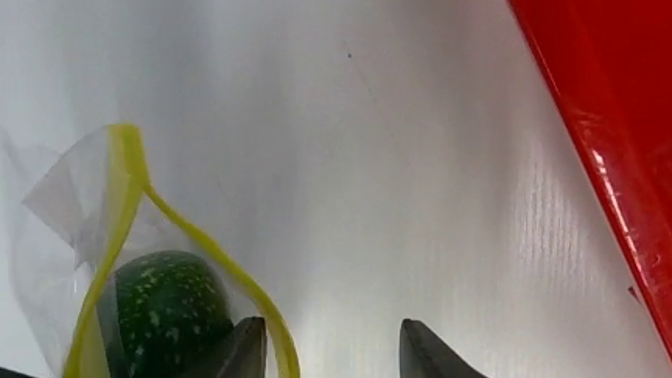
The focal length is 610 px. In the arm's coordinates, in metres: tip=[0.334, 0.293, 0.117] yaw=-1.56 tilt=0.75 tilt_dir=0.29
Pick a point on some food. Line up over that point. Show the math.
Food: at (164, 316)
Where the gripper would land: (395, 265)
Offset right in the picture: about -0.037 m
Offset up in the picture: about 0.005 m (measured in the arm's xy plane; from this camera angle, the point appears below the landing spot)
Picture right, in the arm's axes = (cos(yaw), sin(yaw)) = (cos(-1.56), sin(-1.56)) = (0.011, -1.000)
Picture up, in the arm's axes = (-sin(yaw), cos(yaw)) = (1.000, 0.011)
Move = offset right * picture right + offset up * picture up = -0.037 * (0.011, -1.000) + 0.005 * (1.000, 0.011) = (0.005, 0.037) m
New position = tip + move = (0.334, 0.293) + (0.005, 0.037) = (0.339, 0.330) m
Distance to move = sqrt(0.005^2 + 0.037^2) = 0.037 m
Lined up to begin with (within 0.02 m)? 0.037 >= 0.02, so no
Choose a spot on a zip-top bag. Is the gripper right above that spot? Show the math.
Zip-top bag: at (53, 226)
Where the gripper would land: (395, 265)
Offset right in the picture: about -0.158 m
Offset up in the picture: about 0.013 m
Picture right, in the arm's axes = (cos(yaw), sin(yaw)) = (cos(-1.56), sin(-1.56)) = (0.011, -1.000)
Picture up, in the arm's axes = (-sin(yaw), cos(yaw)) = (1.000, 0.011)
Move = offset right * picture right + offset up * picture up = -0.158 * (0.011, -1.000) + 0.013 * (1.000, 0.011) = (0.011, 0.158) m
New position = tip + move = (0.334, 0.293) + (0.011, 0.158) = (0.345, 0.451) m
Distance to move = sqrt(0.011^2 + 0.158^2) = 0.158 m
Lined up (within 0.02 m)? 0.158 >= 0.02, so no
